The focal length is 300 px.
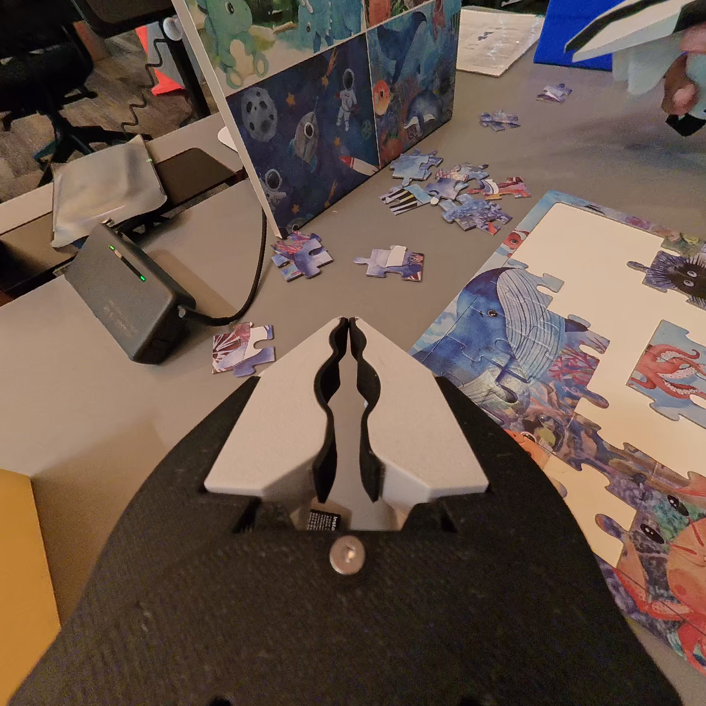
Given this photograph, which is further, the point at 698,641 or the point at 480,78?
the point at 480,78

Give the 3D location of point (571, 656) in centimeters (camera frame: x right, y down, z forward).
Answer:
(3.0, 4.1, 4.0)

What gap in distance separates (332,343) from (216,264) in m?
0.216

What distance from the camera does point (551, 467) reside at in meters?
0.175

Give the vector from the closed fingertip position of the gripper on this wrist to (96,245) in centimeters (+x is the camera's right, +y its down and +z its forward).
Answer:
(-21.1, -7.4, 9.1)

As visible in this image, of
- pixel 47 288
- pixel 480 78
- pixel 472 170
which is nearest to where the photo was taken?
pixel 47 288

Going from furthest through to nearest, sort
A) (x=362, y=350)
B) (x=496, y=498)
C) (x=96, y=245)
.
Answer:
(x=96, y=245)
(x=362, y=350)
(x=496, y=498)

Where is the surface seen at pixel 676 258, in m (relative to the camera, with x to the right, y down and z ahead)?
(0.272, -0.079, 0.249)

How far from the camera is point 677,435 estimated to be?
0.181 meters

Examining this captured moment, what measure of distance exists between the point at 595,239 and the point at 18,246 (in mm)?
561

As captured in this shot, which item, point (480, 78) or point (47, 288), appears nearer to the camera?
point (47, 288)

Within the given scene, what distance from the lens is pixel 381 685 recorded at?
0.038 meters

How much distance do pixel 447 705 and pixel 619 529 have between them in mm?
185

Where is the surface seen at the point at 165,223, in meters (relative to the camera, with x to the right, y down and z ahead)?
(-0.198, -0.137, 0.312)

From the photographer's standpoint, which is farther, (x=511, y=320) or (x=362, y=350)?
(x=511, y=320)

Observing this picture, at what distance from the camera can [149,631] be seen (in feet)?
0.137

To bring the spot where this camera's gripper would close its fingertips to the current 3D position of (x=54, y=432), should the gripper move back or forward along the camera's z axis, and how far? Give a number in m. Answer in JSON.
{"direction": "forward", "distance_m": 0.050}

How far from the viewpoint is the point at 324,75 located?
24.3 centimetres

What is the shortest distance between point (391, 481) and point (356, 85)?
339 mm

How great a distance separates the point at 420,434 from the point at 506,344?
6.80 inches

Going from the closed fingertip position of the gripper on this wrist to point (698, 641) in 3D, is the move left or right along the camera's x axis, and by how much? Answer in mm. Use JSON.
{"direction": "right", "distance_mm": 158}

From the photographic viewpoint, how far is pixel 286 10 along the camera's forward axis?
8.04 inches

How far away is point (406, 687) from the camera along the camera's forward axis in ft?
0.123

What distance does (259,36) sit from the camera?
0.200 meters

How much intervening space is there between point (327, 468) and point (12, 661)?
17.4 centimetres

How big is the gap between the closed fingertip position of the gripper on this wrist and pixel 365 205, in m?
0.212

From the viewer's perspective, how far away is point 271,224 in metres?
0.279
